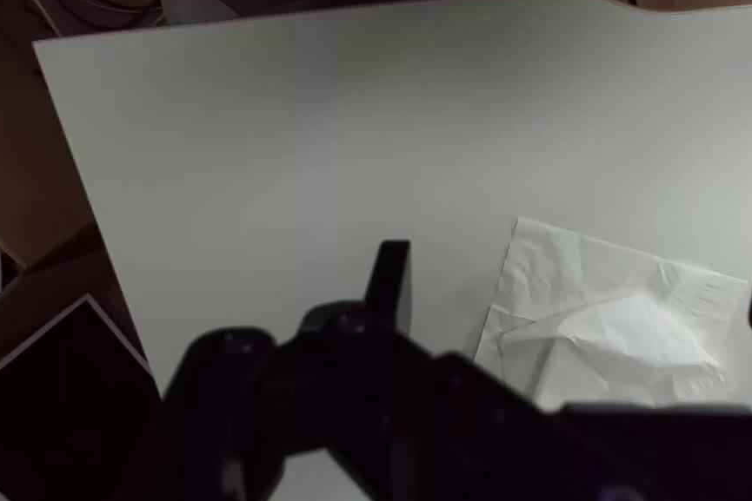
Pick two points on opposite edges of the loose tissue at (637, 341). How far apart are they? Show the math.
Real size ≈ 22.8 cm
Opposite edges: (492, 301), (727, 367)
Apparent size = sqrt((727 - 492)^2 + (367 - 301)^2) = 244 px
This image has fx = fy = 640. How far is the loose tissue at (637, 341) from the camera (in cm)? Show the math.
Distance = focal length * real size / apparent size = 640 * 22.8 / 244 = 59.8 cm
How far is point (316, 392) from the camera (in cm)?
11.3
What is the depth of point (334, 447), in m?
0.12
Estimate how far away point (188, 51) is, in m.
0.57
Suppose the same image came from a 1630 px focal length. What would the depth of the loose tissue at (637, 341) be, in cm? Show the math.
Distance = focal length * real size / apparent size = 1630 * 22.8 / 244 = 152.3 cm
